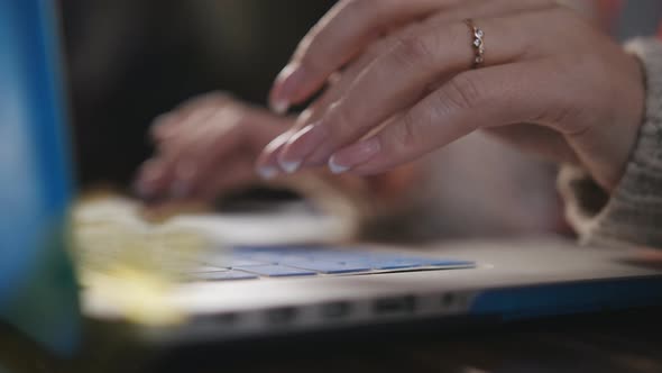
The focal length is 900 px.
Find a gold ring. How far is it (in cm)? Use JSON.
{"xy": [477, 43], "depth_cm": 30.2}
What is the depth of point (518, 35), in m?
0.30
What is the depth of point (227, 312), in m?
0.22
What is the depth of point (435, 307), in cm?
24.0
